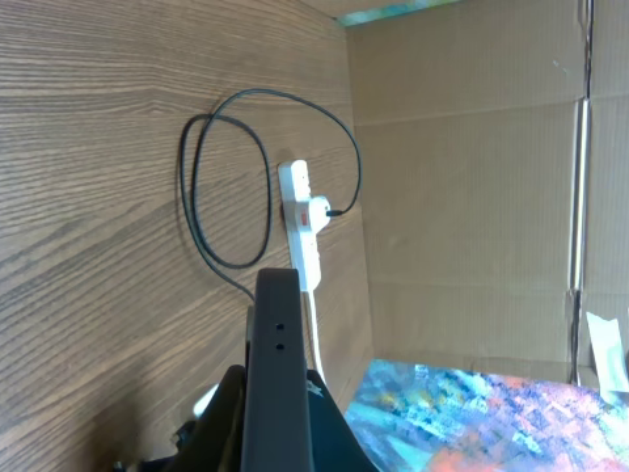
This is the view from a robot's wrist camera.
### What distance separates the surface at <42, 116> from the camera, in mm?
about 295 millimetres

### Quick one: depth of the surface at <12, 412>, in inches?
about 10.7 inches

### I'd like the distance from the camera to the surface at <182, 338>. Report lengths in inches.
about 17.1 inches

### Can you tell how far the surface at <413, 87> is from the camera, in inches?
about 36.3 inches

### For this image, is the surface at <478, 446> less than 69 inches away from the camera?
yes

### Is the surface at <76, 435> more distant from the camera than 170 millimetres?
yes

